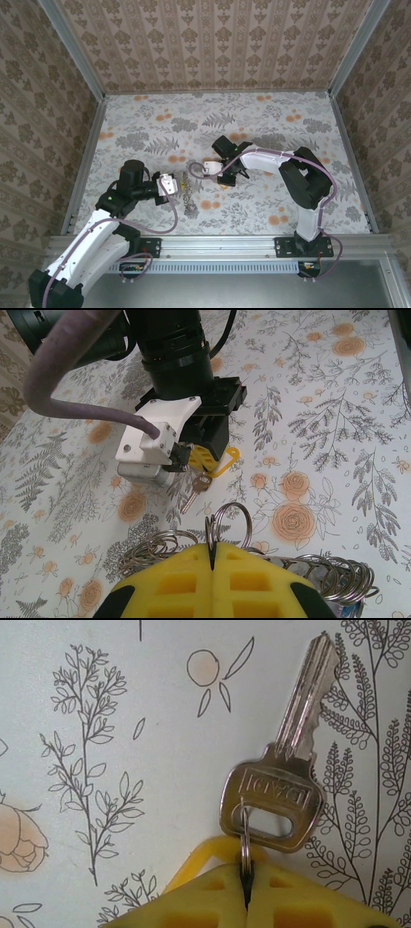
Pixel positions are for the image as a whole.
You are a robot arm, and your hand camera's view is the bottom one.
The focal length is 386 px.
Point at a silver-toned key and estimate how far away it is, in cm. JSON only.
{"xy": [285, 768], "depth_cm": 9.5}
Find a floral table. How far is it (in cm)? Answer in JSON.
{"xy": [71, 620], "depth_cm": 9.0}
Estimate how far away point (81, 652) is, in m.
0.091
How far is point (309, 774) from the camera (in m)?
0.095
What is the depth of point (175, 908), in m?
0.069
